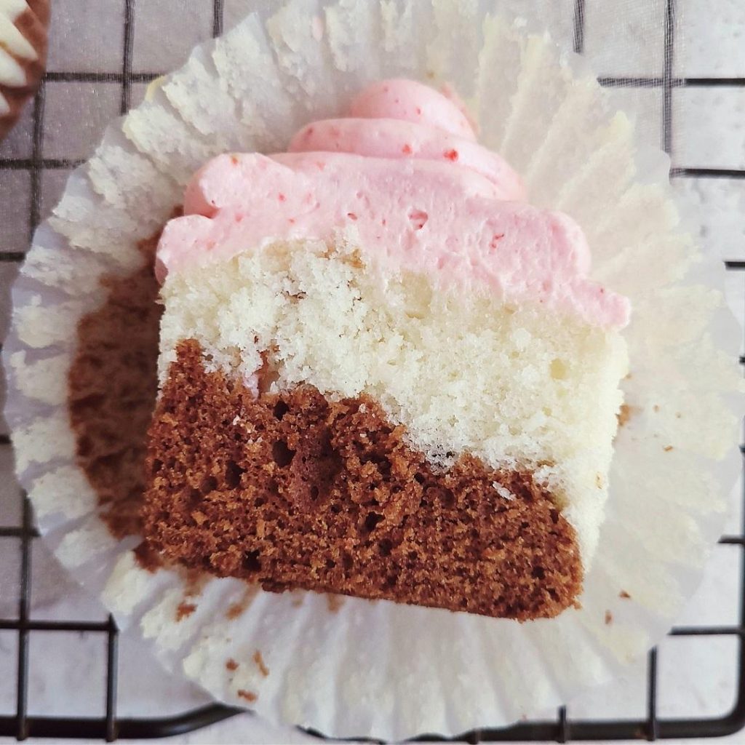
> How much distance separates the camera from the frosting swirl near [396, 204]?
13.5 cm from the camera.
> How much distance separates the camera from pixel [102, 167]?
15.1 cm from the camera.
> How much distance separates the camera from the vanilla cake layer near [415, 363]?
13.6 cm from the camera.
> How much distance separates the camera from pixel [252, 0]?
17.0 cm from the camera.
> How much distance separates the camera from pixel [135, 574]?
15.3 cm from the camera.
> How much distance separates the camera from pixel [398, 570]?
13.8 cm from the camera.
